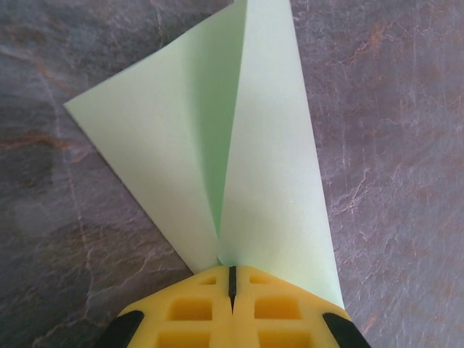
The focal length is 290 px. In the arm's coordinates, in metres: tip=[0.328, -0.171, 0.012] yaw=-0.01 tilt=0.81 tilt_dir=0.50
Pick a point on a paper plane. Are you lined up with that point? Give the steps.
Paper plane: pixel (261, 160)
Going straight down, the gripper lands at: (225, 277)
Offset right in the image ≈ 0.016 m
Offset up in the image ≈ 0.038 m
Image right, in the arm's axes = (cos(yaw), sin(yaw)) = (cos(-0.01), sin(-0.01)) = (1.000, -0.010)
Image up, in the arm's axes = (-sin(yaw), cos(yaw)) = (0.010, 1.000)
Move = offset right * image right + offset up * image up = 0.016 * (1.000, -0.010) + 0.038 * (0.010, 1.000) = (0.016, 0.038) m
Target = tip + move = (0.328, -0.171) + (0.016, 0.038) = (0.344, -0.133) m
Distance to move = sqrt(0.016^2 + 0.038^2) = 0.041 m
Lined up (within 0.02 m)? 0.041 >= 0.02, so no
